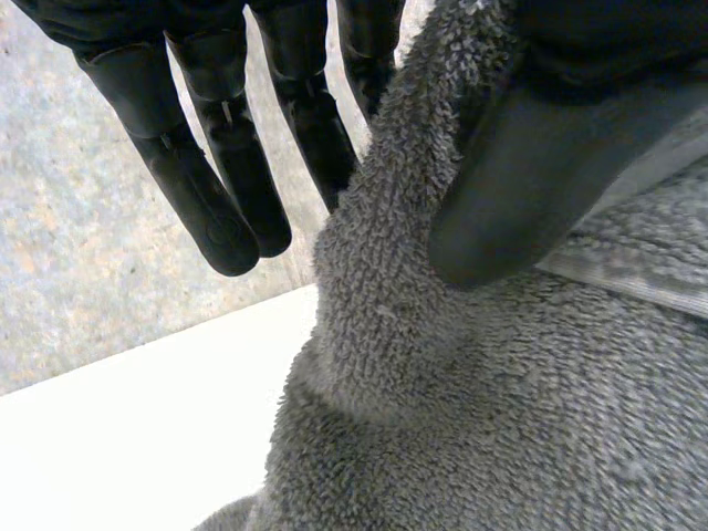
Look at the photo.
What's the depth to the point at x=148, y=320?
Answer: ~58 cm
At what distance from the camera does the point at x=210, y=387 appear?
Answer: ~41 cm
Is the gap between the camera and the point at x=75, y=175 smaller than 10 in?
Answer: no
